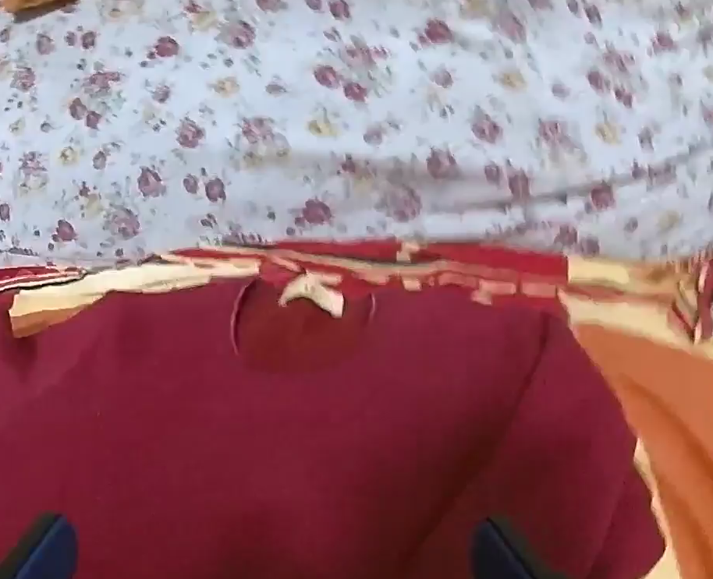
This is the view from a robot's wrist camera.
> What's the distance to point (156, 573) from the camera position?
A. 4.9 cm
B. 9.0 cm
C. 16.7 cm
C
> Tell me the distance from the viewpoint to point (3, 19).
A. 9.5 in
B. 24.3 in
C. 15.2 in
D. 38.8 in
C
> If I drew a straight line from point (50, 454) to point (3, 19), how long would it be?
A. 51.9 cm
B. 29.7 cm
A
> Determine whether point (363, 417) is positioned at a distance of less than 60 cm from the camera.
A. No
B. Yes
B
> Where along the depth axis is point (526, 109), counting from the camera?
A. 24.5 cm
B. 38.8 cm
B
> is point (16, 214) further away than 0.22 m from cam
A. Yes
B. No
A
